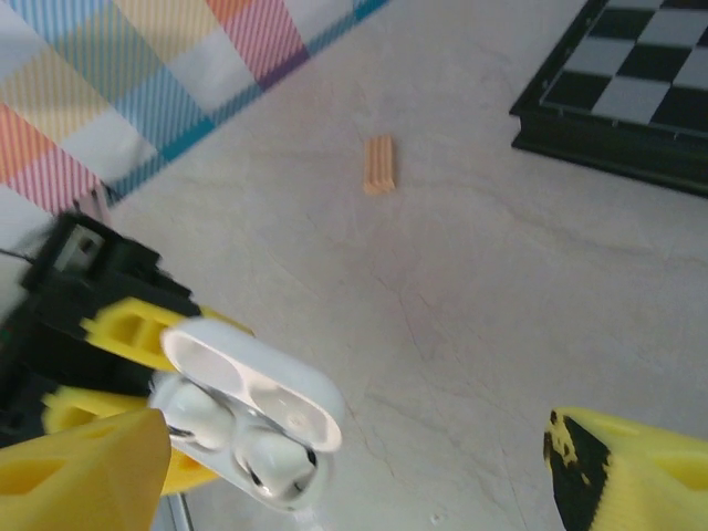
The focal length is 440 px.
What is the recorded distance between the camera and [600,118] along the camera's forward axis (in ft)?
1.07

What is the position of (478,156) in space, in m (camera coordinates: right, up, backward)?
(0.120, 0.102, -0.402)

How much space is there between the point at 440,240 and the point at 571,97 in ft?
0.50

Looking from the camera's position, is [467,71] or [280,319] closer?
[280,319]

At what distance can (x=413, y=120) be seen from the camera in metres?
0.46

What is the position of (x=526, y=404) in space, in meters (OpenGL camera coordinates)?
(0.119, -0.092, -0.289)

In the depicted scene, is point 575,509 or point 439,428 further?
point 439,428

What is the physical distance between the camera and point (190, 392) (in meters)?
0.13

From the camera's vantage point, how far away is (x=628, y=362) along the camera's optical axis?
27.9 cm

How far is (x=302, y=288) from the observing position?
401mm

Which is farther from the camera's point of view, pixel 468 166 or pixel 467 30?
pixel 467 30

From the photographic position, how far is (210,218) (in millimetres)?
494

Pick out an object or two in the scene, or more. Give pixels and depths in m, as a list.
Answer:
- case [250,426]: 0.126 m

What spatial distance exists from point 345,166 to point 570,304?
256 millimetres

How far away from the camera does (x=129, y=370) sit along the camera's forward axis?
18.6cm

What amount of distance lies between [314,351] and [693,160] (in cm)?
31.0

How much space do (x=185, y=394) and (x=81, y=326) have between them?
5.2 cm

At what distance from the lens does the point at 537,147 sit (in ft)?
1.23
